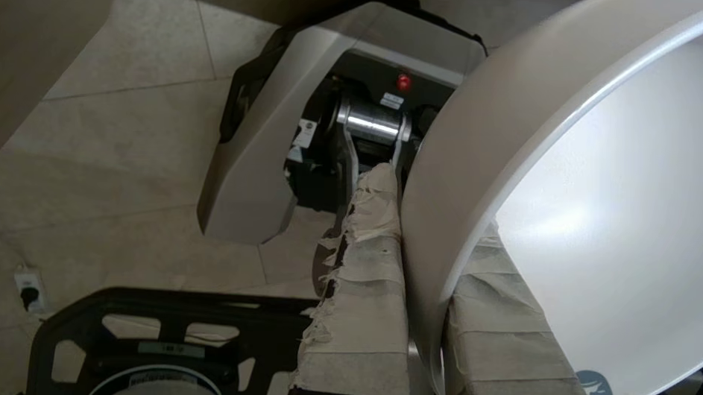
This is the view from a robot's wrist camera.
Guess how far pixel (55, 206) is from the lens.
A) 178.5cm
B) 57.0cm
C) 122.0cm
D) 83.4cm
C

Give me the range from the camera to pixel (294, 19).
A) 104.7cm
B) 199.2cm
A

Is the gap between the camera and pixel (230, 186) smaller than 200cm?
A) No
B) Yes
B

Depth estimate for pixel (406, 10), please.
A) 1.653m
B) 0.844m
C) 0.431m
B

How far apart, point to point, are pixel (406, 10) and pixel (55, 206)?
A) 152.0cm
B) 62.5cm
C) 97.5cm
C

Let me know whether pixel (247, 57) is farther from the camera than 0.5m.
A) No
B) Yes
B

